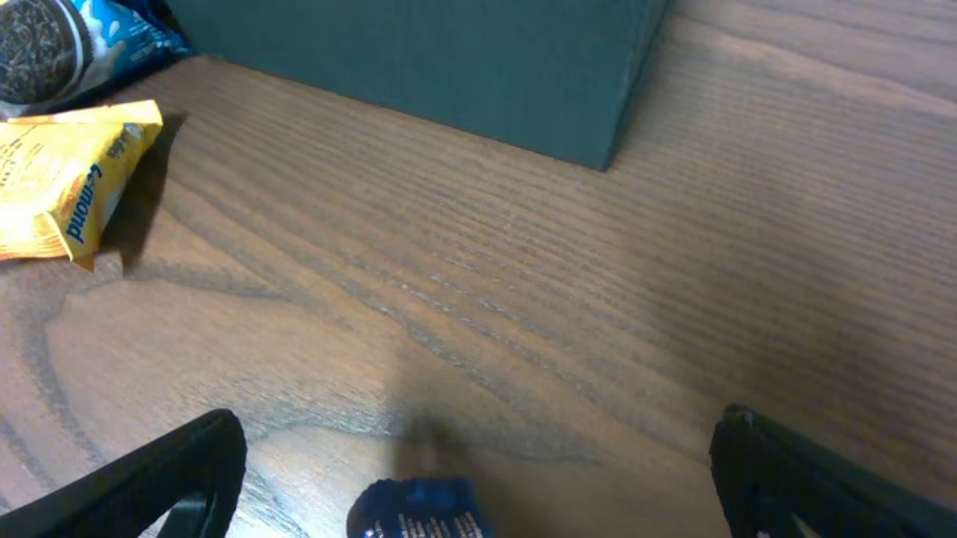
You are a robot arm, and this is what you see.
1. The Oreo packet at (68, 36), relative to the gripper: left side or right side?
From what I can see, left.
2. How far does the hand need to go straight ahead to be even with the Oreo packet at (68, 36)?
147 mm forward.
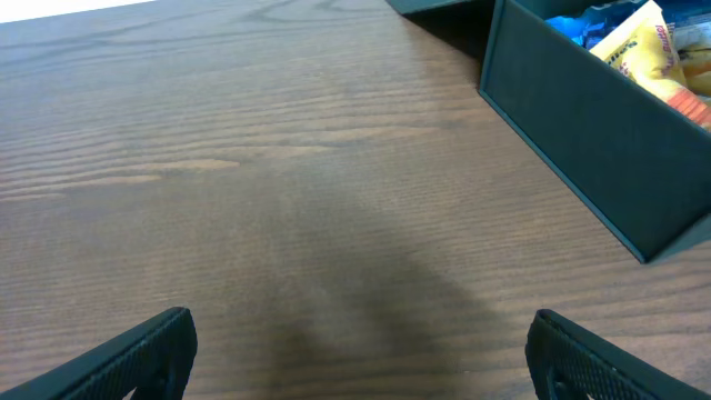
3. The yellow wrapper at (639, 45), relative to the gripper: left side or right side?
From what I can see, right.
4. How far does the hand need to go straight ahead to be even with the container at (578, 123)?
152 mm forward.
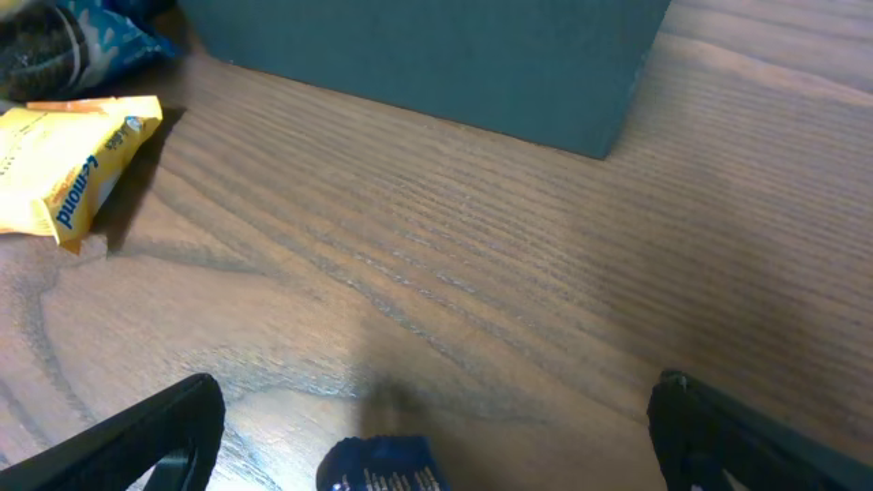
5. The small blue packet, relative to the gripper: left side or right side?
From what I can see, left.
6. How far does the hand need to go straight ahead to be even with the small blue packet?
10 mm forward.
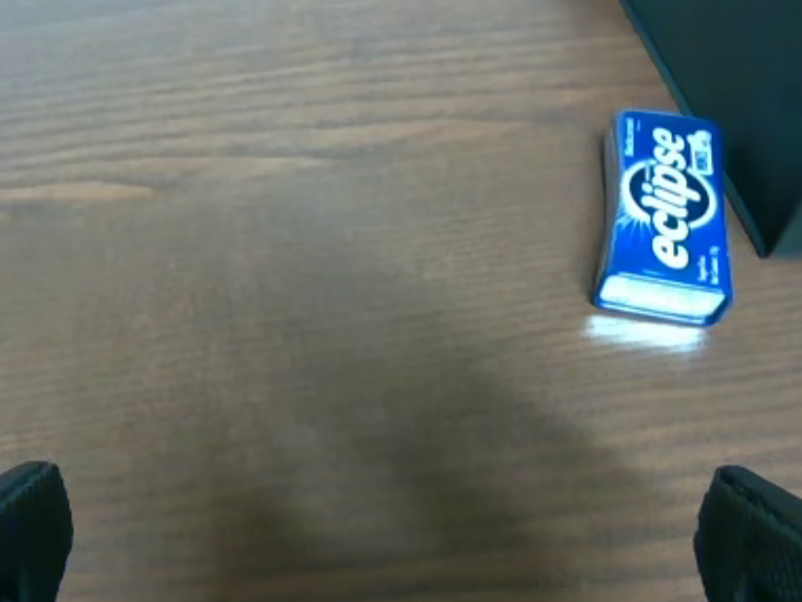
7. The gum pack, relative to the gripper: left side or right side?
From what I can see, right.
8. How far does the hand need to go straight ahead to be even with the gum pack?
135 mm forward.
